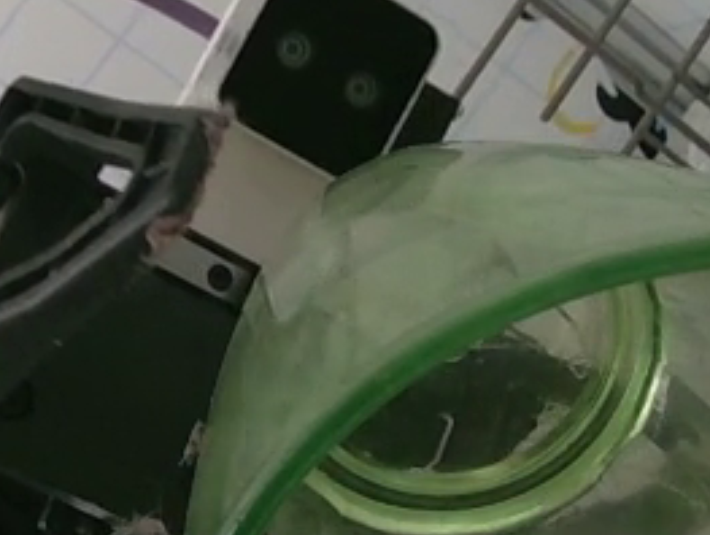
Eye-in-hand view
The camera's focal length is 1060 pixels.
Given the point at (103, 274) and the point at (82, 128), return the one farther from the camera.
The point at (82, 128)
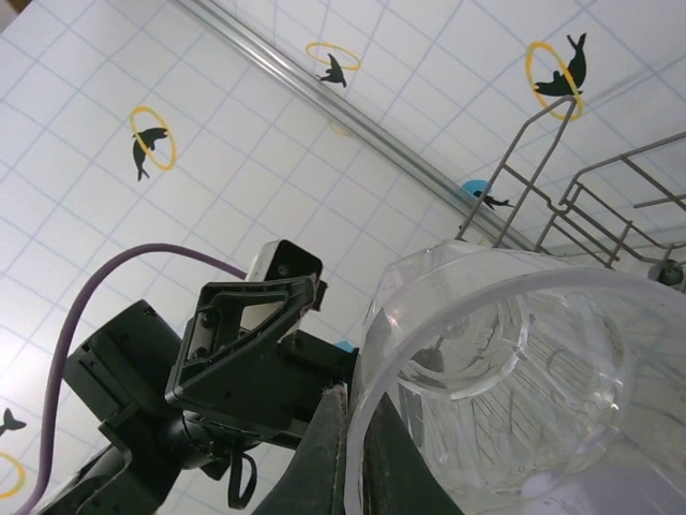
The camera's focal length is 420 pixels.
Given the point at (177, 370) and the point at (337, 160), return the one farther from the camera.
The point at (337, 160)
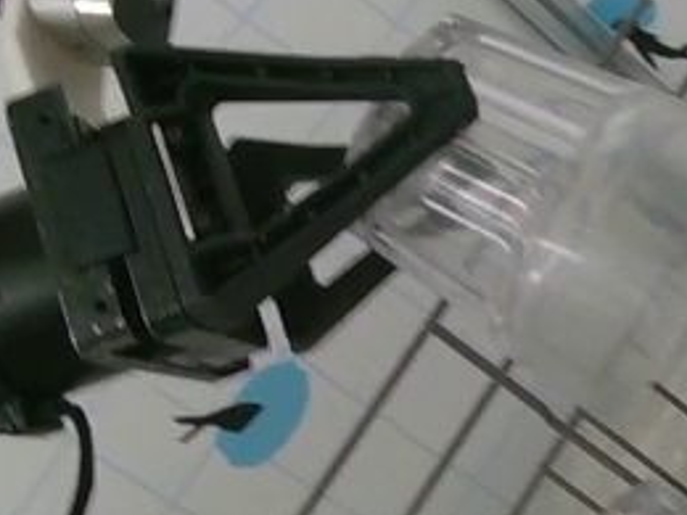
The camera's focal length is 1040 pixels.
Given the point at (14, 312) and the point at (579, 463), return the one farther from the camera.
The point at (579, 463)
